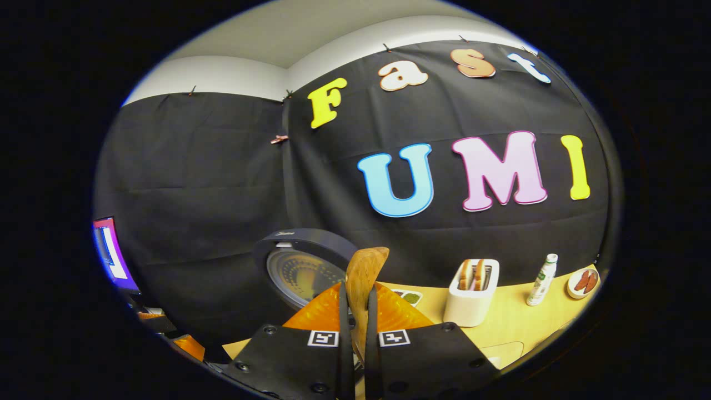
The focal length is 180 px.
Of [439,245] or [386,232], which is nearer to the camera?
[439,245]

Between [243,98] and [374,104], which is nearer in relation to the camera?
[374,104]

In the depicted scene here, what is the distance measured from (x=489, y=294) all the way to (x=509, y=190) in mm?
440

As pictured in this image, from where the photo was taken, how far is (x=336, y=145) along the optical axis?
868 millimetres

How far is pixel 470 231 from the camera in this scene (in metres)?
0.58

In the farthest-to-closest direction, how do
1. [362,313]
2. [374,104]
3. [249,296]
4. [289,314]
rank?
[289,314] → [249,296] → [374,104] → [362,313]

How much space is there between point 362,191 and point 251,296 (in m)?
1.00

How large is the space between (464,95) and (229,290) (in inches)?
65.06

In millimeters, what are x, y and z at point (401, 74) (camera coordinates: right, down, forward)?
(222, -723, 643)

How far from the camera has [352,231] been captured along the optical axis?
828 mm

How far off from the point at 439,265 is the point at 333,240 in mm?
603

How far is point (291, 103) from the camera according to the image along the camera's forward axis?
103.4 cm

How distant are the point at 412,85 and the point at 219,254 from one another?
1452 millimetres

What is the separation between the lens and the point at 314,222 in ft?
3.14

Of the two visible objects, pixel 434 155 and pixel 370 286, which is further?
pixel 434 155

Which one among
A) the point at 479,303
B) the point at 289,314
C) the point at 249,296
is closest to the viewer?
the point at 479,303

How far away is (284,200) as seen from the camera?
1.04m

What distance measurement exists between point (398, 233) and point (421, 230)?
10.2cm

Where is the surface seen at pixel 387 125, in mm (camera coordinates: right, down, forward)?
(138, -390, 714)

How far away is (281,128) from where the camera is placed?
1.09m

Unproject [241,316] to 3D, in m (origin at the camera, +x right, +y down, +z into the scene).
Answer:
(-0.699, 0.777, 0.704)

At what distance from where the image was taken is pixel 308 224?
0.98 meters

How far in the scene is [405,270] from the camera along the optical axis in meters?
0.73
